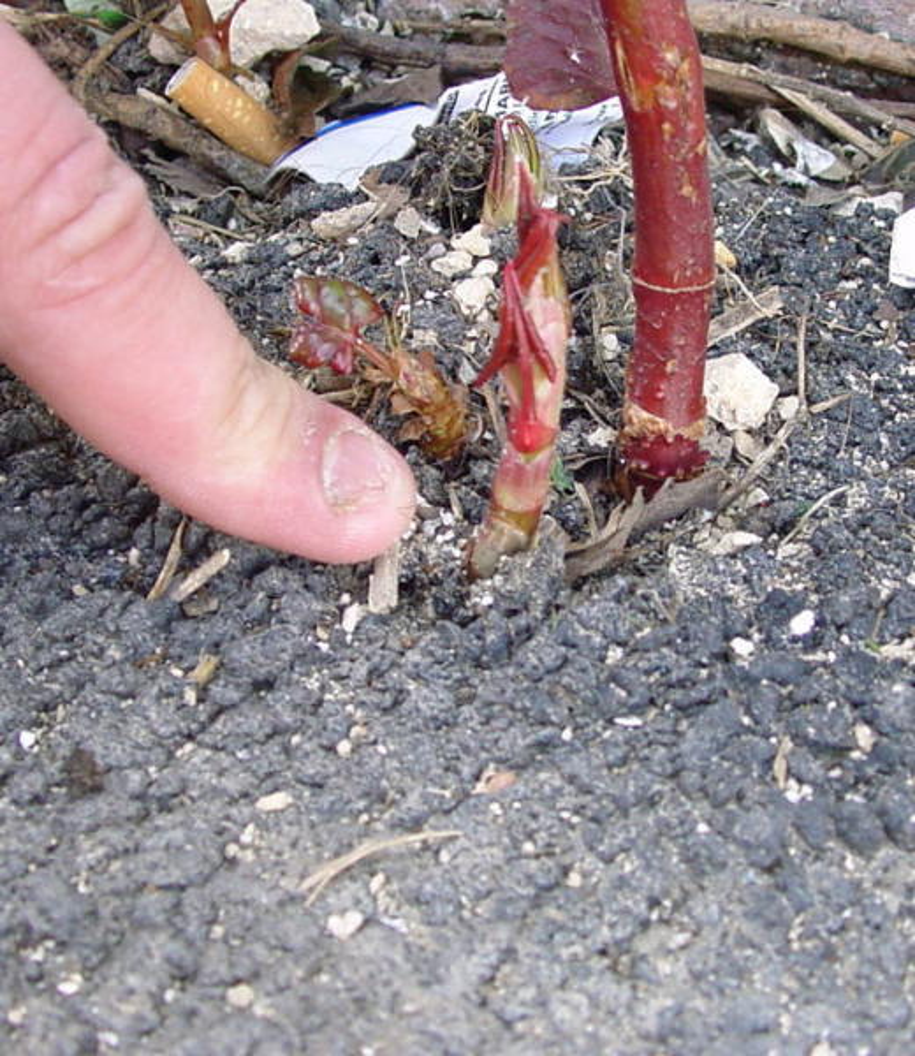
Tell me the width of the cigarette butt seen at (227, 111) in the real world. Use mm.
7 millimetres
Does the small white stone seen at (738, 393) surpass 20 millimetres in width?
no
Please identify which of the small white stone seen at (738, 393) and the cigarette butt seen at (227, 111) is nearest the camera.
the small white stone
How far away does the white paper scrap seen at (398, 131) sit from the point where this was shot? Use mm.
279 millimetres
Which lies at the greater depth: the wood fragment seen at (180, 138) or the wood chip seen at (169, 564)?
the wood fragment
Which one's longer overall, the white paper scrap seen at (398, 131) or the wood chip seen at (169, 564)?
the white paper scrap
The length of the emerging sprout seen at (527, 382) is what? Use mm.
42 millimetres
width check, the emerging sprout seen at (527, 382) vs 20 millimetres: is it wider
no
